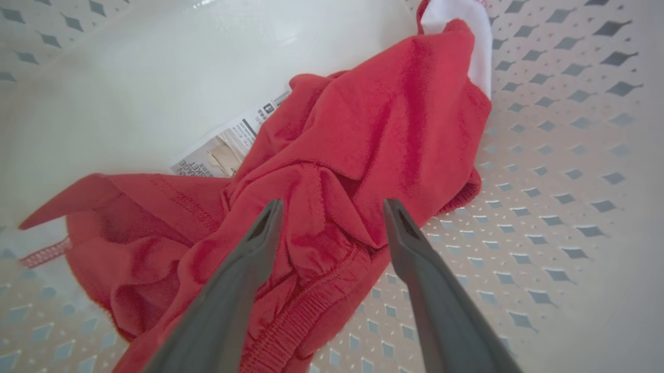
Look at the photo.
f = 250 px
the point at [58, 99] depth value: 11 cm
